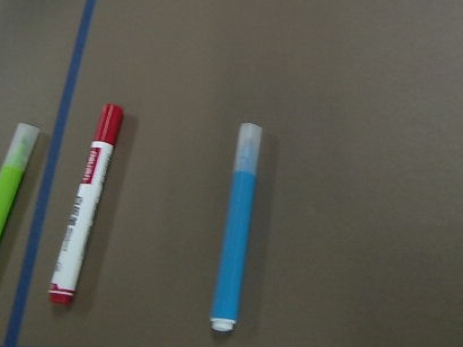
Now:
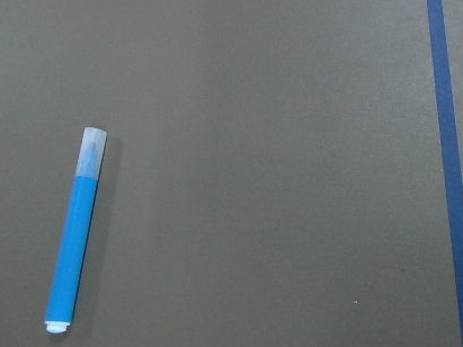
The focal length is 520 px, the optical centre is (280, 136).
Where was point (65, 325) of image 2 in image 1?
[232, 323]
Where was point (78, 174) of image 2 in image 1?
[237, 169]
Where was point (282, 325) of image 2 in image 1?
out of view
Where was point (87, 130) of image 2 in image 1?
[243, 125]
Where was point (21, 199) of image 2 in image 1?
[174, 196]
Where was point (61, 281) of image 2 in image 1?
[226, 276]
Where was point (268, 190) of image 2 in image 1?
[440, 188]
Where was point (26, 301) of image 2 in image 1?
[185, 298]
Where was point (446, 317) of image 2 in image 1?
out of view
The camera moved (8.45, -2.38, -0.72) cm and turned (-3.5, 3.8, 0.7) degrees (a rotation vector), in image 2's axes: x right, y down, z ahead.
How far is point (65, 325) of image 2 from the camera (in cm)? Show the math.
In image 1: (232, 323)
Lens distortion: small
Corrected for the turn = (232, 323) rotated by (3.5, -3.8, -0.7) degrees = (200, 290)
Shift in x = 200 - 65 = 135 px
Pixels from centre = 200 - 280 = -80 px
Depth = (focal length * move right - pixels from centre * move ahead) / shift = (520 * 8.45 - (-80) * (-0.72)) / 135 = (4394 - 57.6) / 135 = 4336.4 / 135 = 32.1 cm
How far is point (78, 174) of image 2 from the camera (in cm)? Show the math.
In image 1: (237, 169)
Lens distortion: small
Corrected for the turn = (237, 169) rotated by (3.5, -3.8, -0.7) degrees = (202, 138)
Shift in x = 202 - 78 = 124 px
Pixels from centre = 202 - 280 = -78 px
Depth = (focal length * move right - pixels from centre * move ahead) / shift = (520 * 8.45 - (-78) * (-0.72)) / 124 = (4394 - 56.16) / 124 = 4337.84 / 124 = 35.0 cm
